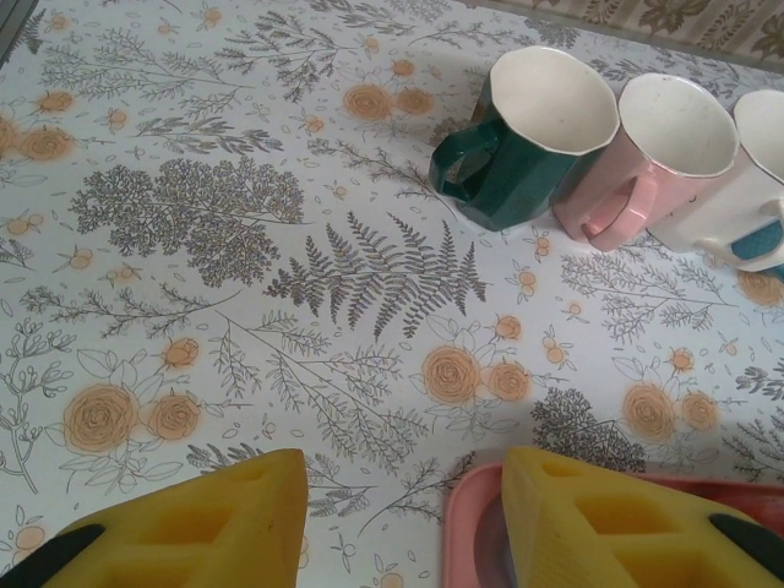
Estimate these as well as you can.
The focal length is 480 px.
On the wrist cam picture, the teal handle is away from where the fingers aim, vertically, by 3.0 cm up.
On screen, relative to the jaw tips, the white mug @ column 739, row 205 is higher.
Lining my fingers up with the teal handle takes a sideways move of 3.5 cm right.
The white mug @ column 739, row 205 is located 33.5 cm from the end effector's fingertips.
